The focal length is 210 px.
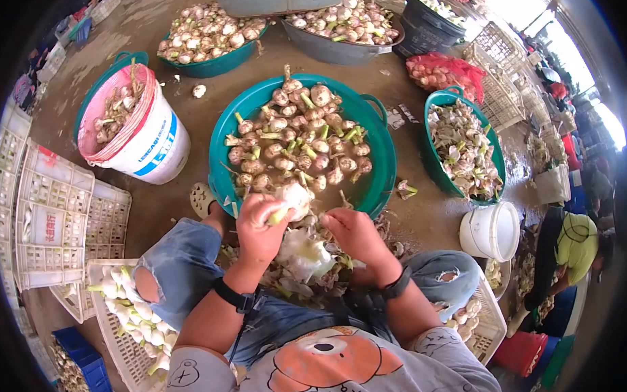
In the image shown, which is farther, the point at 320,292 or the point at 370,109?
the point at 370,109

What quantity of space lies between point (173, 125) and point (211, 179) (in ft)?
0.841

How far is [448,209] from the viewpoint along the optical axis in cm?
83.0

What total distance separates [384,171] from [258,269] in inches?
19.56

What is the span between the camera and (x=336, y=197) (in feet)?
2.067

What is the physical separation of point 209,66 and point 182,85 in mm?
240

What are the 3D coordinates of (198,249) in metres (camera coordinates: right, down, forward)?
(-0.232, 0.108, 0.366)

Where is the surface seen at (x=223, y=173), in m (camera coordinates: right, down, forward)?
(-0.263, -0.066, 0.567)

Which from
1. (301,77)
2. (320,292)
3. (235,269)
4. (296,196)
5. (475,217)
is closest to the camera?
(235,269)

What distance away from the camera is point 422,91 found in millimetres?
976

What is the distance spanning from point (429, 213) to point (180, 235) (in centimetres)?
88.8

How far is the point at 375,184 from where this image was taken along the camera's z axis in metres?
0.646

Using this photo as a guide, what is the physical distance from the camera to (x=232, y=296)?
0.273 m

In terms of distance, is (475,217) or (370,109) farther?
(475,217)

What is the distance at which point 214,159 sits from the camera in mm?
540

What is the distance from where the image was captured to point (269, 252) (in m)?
0.294

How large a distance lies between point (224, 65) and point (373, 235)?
860 millimetres

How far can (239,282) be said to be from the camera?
0.908 ft

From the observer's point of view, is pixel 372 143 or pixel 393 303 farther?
pixel 372 143

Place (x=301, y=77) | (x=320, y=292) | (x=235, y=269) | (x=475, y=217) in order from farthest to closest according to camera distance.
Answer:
(x=475, y=217)
(x=301, y=77)
(x=320, y=292)
(x=235, y=269)

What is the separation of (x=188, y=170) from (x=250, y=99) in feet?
1.137

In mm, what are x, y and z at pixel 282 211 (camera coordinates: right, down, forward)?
(-45, 23, 302)

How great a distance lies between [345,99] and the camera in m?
0.673
